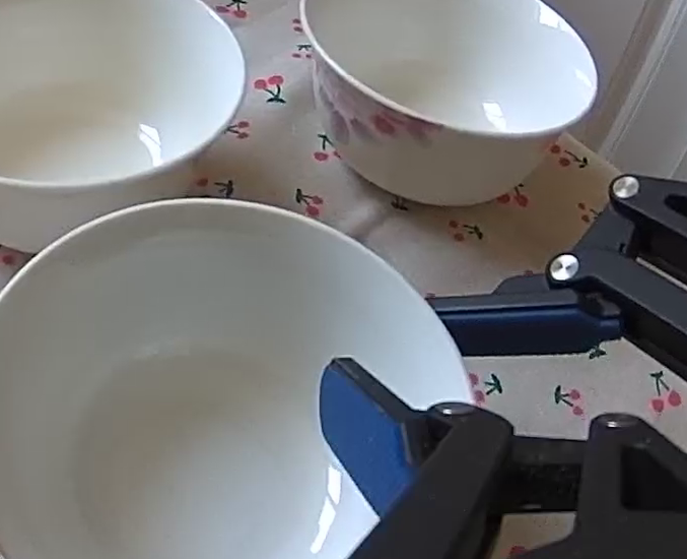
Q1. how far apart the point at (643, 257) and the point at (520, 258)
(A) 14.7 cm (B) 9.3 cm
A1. B

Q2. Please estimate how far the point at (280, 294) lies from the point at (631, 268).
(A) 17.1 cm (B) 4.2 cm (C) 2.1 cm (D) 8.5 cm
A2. D

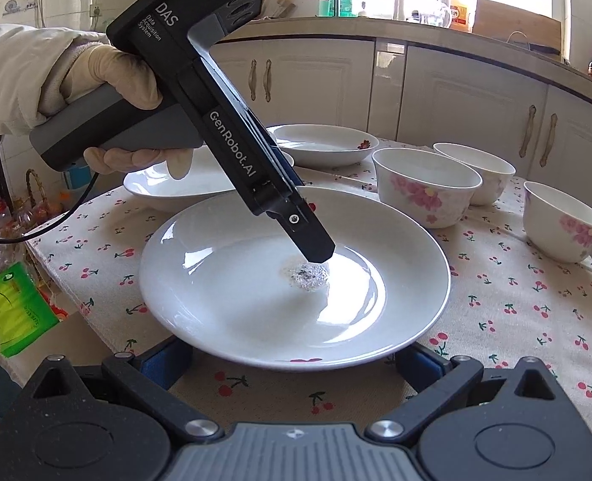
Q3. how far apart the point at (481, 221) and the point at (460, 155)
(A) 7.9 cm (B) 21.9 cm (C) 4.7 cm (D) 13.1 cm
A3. D

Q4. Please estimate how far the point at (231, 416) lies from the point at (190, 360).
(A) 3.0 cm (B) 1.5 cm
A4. A

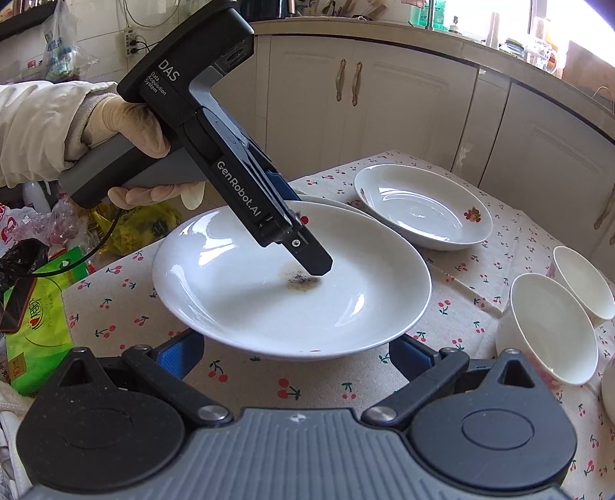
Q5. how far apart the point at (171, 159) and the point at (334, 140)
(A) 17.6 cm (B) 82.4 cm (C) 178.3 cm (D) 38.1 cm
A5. B

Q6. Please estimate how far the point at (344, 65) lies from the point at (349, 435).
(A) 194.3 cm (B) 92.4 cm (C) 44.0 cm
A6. B

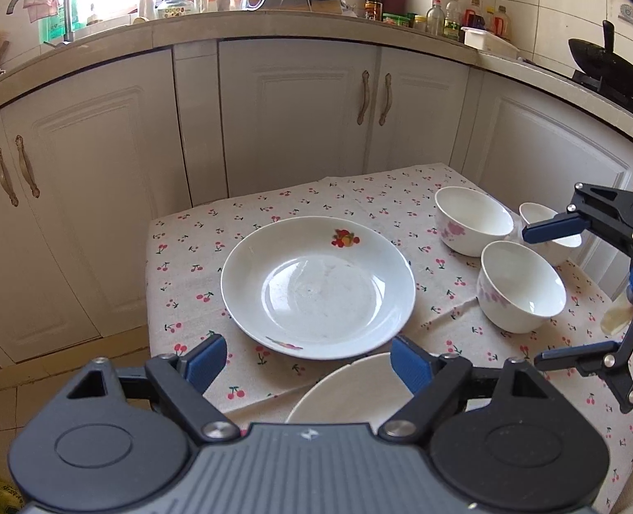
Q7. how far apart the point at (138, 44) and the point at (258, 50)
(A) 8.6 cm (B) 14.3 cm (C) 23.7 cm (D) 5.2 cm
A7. C

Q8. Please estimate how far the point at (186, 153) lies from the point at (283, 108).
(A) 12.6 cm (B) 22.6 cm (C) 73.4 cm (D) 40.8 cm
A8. B

